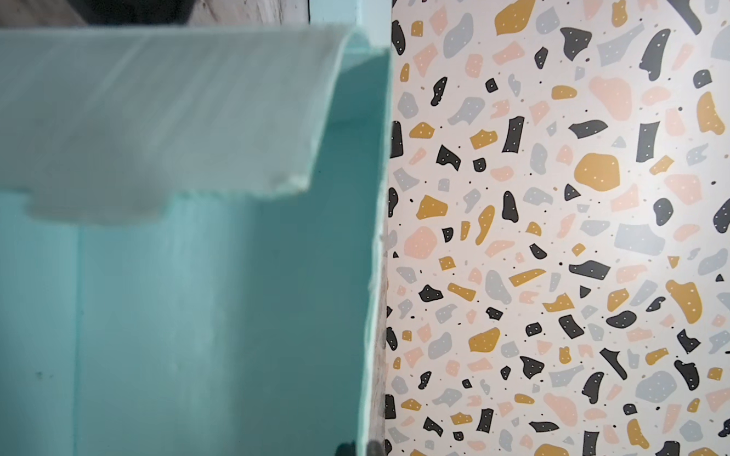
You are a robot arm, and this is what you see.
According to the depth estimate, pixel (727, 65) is 20 inches from the camera.
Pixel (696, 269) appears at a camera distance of 23 inches.
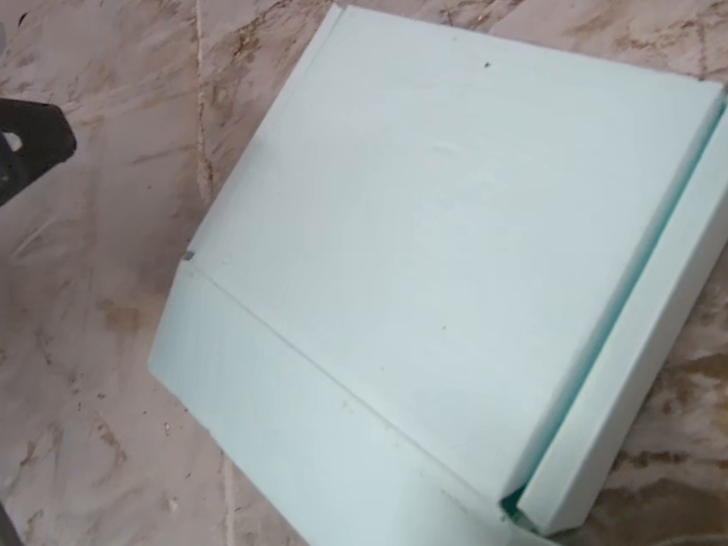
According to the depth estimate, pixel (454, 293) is 5 inches from the camera.
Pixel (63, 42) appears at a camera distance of 20 inches.
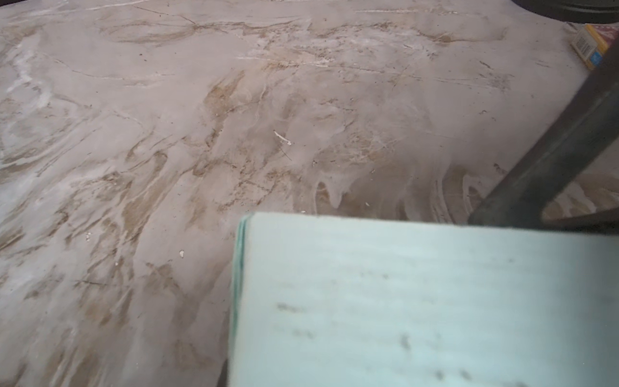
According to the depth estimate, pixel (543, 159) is 3 inches from the camera.
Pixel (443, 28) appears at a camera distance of 15 inches.
